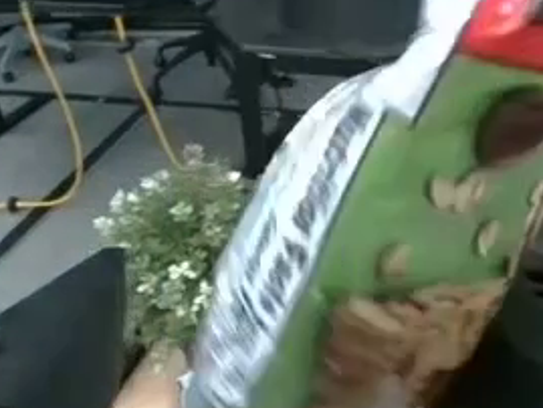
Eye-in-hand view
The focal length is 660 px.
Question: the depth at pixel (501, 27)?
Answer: About 70 millimeters

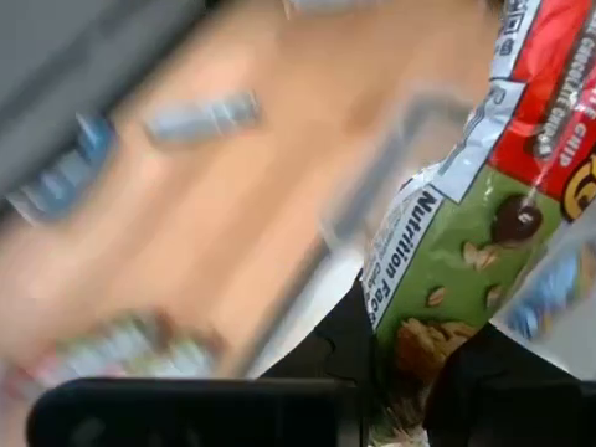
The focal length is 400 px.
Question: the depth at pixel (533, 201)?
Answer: About 57 millimeters

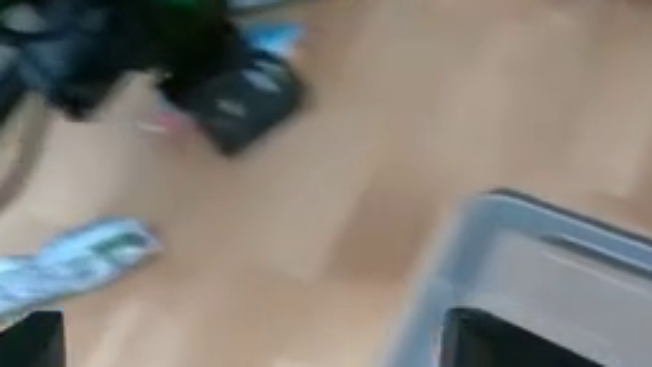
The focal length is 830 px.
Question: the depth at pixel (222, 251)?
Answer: About 496 millimeters

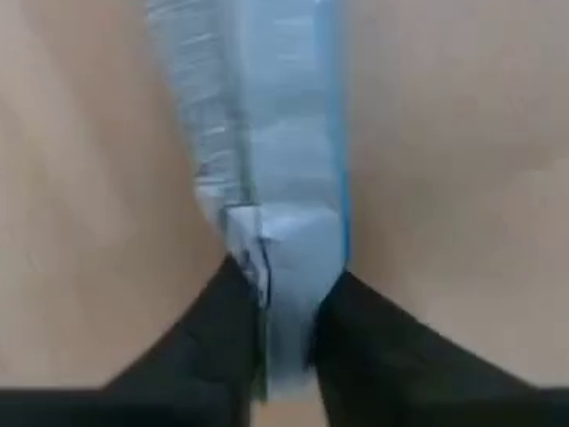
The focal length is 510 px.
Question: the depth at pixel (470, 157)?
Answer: About 108 millimeters

